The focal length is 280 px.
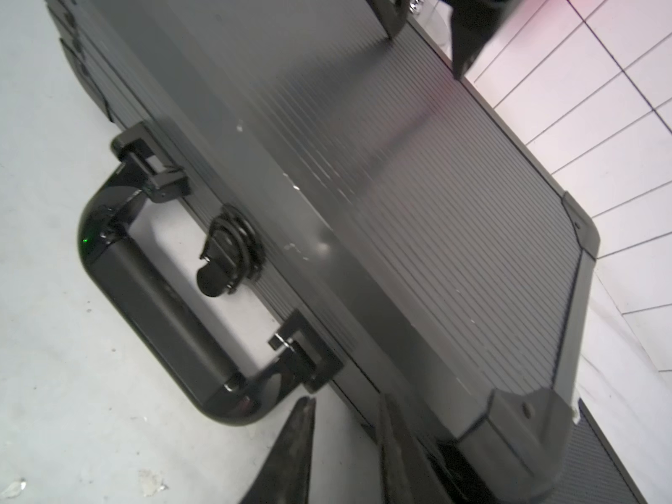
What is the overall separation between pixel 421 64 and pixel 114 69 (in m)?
0.180

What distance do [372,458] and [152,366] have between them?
13.8 cm

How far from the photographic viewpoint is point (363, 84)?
153 millimetres

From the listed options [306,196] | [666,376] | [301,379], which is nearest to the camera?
[306,196]

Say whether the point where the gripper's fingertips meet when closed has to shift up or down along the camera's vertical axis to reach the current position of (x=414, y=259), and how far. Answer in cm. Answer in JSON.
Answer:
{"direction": "up", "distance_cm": 4.7}

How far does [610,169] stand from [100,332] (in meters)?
0.547

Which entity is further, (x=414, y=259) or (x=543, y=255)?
(x=543, y=255)

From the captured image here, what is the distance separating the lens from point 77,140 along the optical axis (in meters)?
0.182

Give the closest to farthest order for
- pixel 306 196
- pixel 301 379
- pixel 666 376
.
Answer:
pixel 306 196 → pixel 301 379 → pixel 666 376

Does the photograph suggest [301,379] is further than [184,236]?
No

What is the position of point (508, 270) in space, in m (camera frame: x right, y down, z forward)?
(0.090, 0.009, 0.142)

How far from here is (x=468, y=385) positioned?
10.7 centimetres

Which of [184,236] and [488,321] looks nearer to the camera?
[488,321]

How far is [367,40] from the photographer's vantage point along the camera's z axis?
0.575ft

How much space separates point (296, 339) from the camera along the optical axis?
0.140m

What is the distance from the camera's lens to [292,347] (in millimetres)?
139

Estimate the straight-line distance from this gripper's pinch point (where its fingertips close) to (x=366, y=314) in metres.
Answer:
0.032

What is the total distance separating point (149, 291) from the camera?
148 mm

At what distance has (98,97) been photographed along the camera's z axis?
0.184 meters

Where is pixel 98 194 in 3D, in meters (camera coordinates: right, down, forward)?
(-0.118, -0.027, 0.145)

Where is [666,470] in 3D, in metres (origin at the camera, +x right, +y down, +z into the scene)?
(0.363, 0.223, 0.294)

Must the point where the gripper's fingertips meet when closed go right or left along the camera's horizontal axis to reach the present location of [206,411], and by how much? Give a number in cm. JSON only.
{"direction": "left", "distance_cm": 6.8}

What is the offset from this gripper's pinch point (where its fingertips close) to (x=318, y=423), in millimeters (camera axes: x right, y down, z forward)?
(-15, 47, 78)

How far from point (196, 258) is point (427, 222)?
14.1cm

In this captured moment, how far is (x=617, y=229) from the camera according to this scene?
36.8 centimetres

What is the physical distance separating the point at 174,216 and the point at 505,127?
248 mm

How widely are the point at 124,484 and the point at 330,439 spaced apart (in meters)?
0.101
